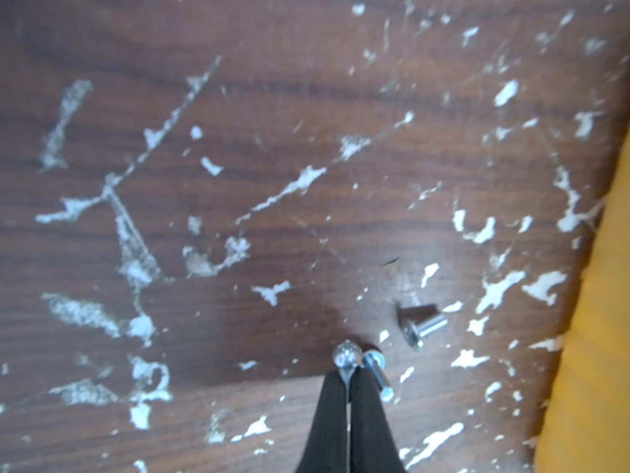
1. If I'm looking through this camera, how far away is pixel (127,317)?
Maybe 9.4 cm.
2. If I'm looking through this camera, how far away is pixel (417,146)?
Maybe 8.1 cm.
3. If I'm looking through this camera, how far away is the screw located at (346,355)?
Maybe 9.5 cm.
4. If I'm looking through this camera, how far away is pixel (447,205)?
Maybe 8.6 cm.
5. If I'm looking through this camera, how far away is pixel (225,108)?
Maybe 7.7 cm.
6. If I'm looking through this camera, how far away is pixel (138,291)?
Maybe 9.2 cm.
